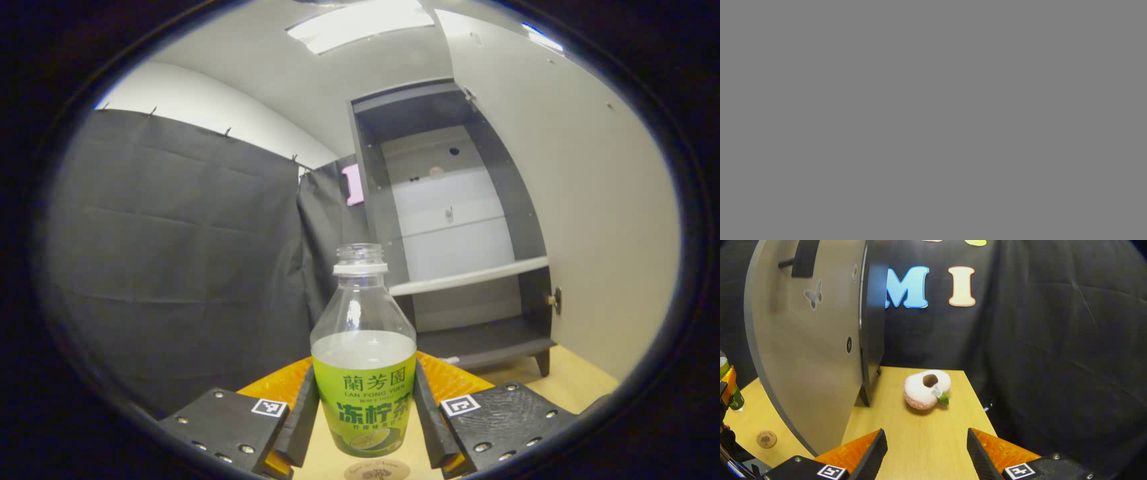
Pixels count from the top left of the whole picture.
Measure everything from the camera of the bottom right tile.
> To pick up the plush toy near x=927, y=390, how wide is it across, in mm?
roughly 162 mm
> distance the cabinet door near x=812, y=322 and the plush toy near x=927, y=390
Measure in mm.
roughly 406 mm
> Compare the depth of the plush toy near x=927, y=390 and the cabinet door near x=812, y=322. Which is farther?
the plush toy
